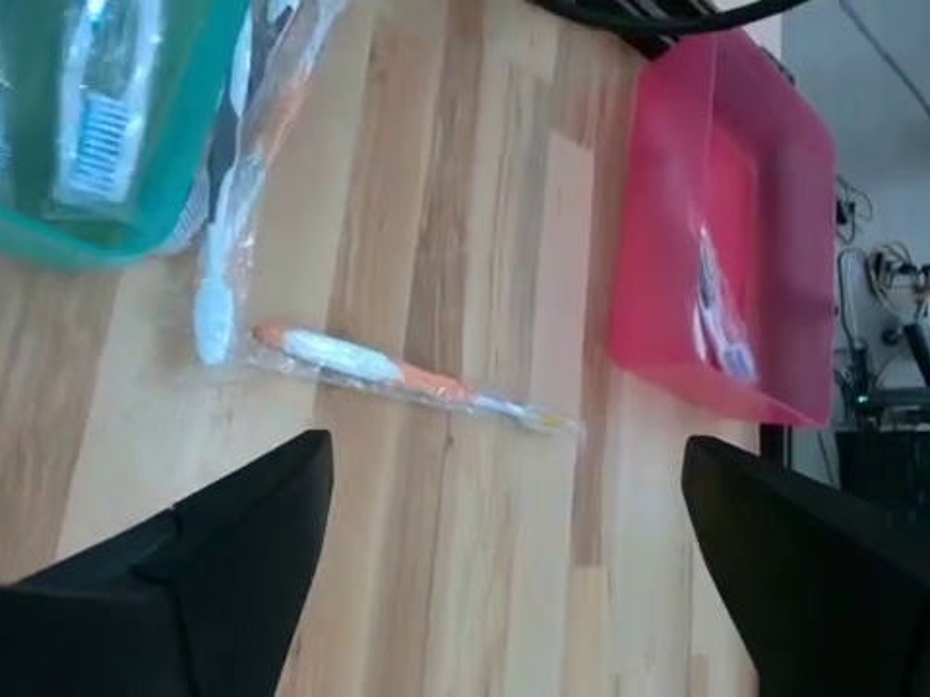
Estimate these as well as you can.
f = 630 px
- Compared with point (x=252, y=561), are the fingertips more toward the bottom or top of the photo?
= top
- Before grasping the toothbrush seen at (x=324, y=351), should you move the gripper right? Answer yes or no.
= no
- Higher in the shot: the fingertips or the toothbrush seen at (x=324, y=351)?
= the toothbrush seen at (x=324, y=351)
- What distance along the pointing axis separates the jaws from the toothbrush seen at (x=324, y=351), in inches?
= 6.7
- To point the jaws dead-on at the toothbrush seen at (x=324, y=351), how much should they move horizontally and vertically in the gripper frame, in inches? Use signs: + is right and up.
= -2.7, -1.7
